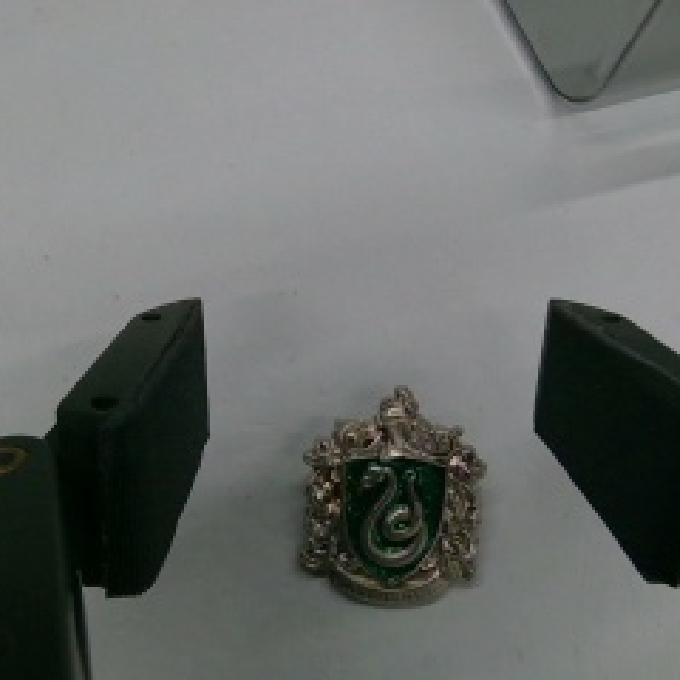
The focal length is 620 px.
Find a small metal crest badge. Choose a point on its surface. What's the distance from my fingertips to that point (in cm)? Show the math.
Where the fingertips would meet: pixel (390, 375), depth ≈ 11.2 cm
Small metal crest badge: pixel (389, 514), depth ≈ 11.3 cm
Forward = object depth − fingertip depth = 11.3 − 11.2 = 0.1 cm
Right of the fingertips ≈ 0.0 cm
Down from the fingertips ≈ 2.6 cm
Distance = √(forward² + right² + down²) = √(0.1² + 0.0² + 2.6²) = 2.6 cm
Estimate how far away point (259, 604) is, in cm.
11.6
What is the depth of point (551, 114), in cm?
16.0
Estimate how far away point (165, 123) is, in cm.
15.3
